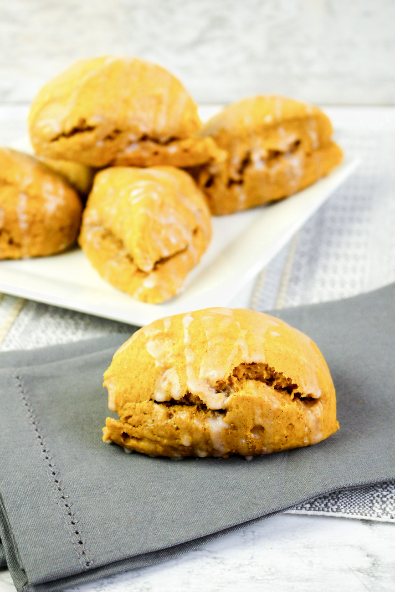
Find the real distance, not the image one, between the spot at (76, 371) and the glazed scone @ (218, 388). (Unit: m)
Around 0.09 m.
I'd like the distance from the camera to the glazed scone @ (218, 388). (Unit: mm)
Around 387 mm.
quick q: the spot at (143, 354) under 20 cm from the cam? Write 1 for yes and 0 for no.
0
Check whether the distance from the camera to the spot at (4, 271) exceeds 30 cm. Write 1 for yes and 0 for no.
1
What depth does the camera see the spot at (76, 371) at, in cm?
Around 44 cm.
